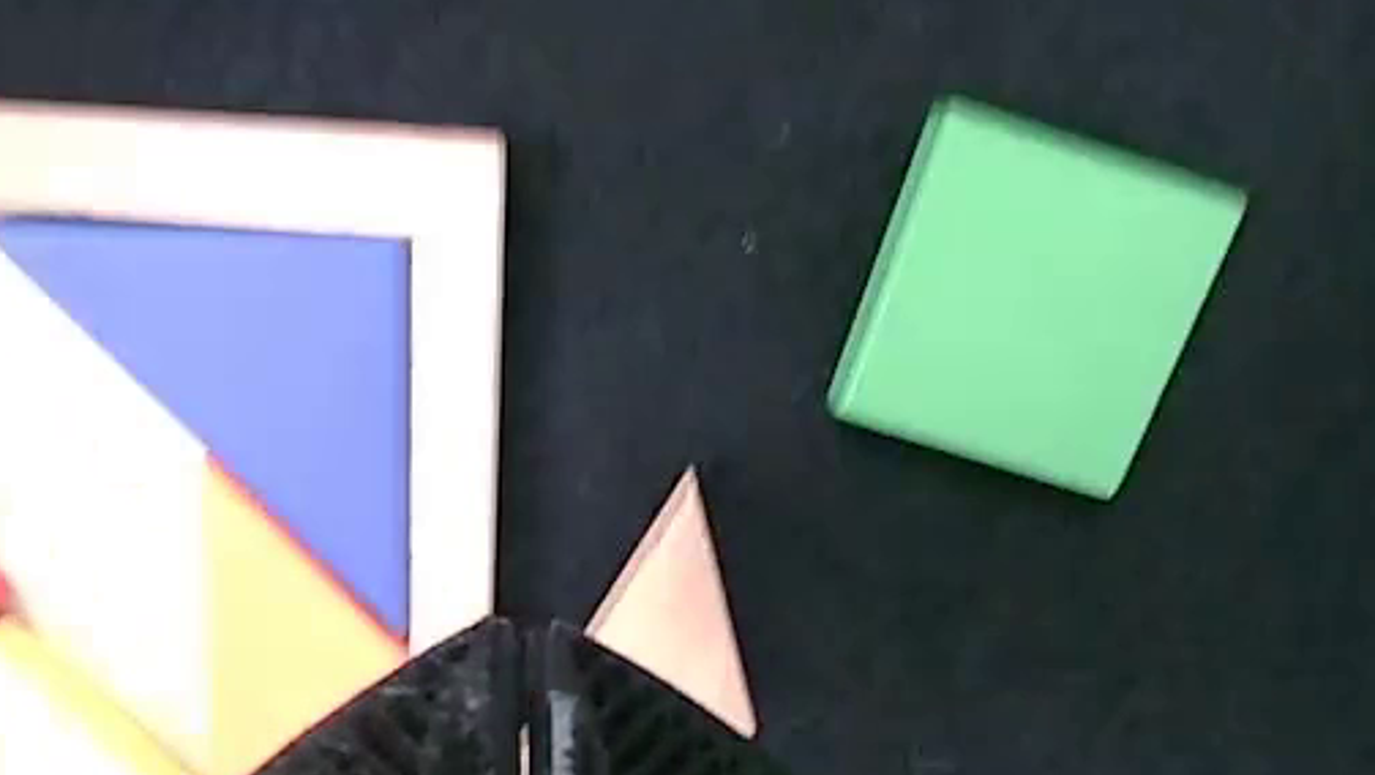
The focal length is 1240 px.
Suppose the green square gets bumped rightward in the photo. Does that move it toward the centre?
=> No
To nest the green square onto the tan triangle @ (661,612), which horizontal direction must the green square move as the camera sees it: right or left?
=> Left
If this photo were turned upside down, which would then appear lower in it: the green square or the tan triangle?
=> The green square
